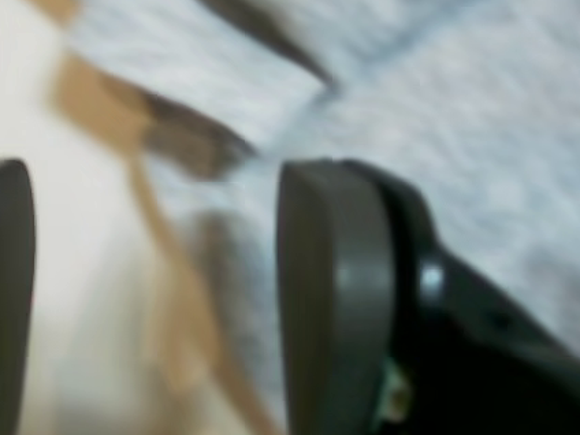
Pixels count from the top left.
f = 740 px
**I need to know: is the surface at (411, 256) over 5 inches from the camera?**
No

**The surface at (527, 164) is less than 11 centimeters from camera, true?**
No

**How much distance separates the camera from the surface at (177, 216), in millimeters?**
182 millimeters

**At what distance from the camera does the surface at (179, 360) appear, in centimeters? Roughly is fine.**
20 centimeters

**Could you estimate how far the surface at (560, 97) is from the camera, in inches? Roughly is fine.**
6 inches

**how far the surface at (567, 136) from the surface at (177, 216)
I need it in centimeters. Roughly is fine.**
9 centimeters

